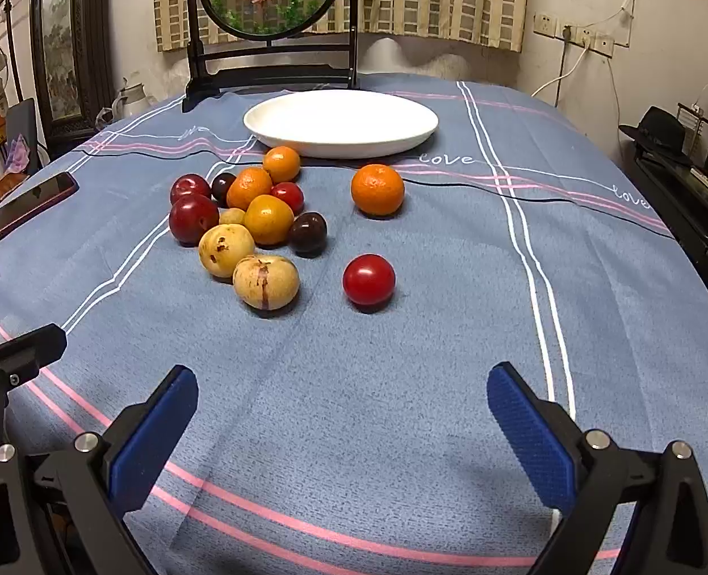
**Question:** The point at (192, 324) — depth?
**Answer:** 20.0 cm.

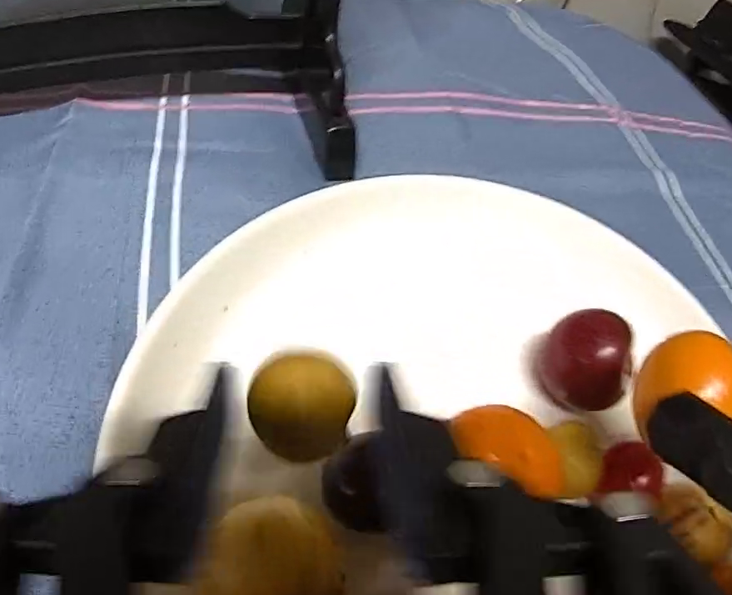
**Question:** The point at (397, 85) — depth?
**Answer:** 30.5 cm.

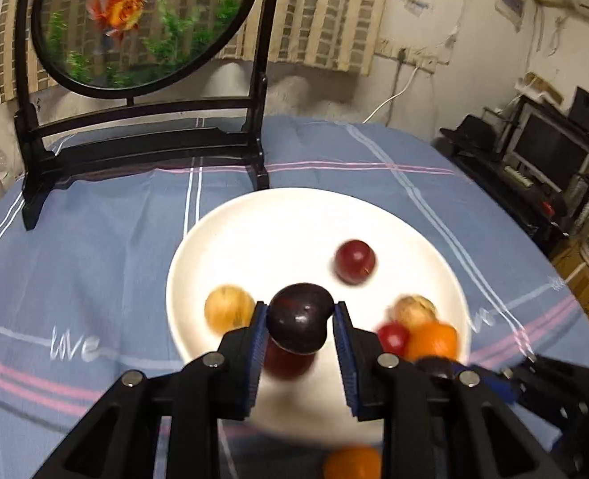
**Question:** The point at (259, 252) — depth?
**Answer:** 25.6 cm.

